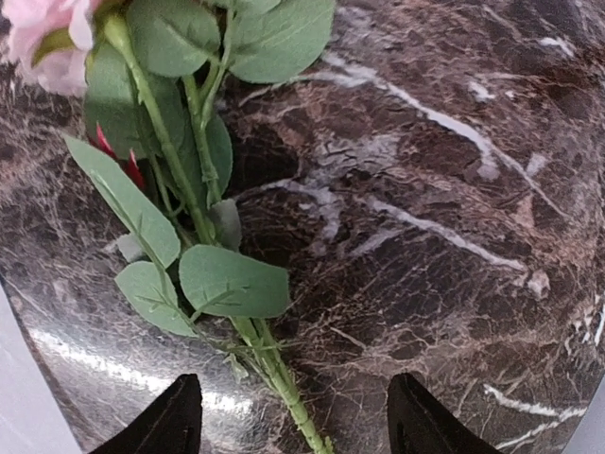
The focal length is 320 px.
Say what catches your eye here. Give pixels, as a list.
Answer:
- soft pink bloom (38, 38)

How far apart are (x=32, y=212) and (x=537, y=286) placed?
0.774 ft

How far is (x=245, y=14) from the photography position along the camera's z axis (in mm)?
88

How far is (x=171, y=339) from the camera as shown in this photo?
0.394 feet

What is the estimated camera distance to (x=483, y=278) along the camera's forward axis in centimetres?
12.1

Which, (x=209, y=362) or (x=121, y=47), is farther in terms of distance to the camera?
(x=209, y=362)

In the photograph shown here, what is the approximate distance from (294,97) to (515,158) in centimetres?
9.8

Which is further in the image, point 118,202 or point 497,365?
point 497,365

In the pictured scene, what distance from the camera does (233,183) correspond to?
0.376 feet

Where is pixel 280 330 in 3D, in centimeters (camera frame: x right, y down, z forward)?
(-0.5, 3.9, 12.0)

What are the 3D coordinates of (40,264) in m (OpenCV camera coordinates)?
(-0.115, 0.017, 0.115)

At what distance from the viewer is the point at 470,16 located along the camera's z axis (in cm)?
10.9

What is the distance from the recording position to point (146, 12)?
8.4cm

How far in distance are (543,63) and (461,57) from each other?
0.170 feet

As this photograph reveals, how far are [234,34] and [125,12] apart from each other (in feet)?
0.128

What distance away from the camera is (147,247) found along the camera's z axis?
95 millimetres

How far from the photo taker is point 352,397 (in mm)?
124

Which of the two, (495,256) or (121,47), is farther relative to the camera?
(495,256)
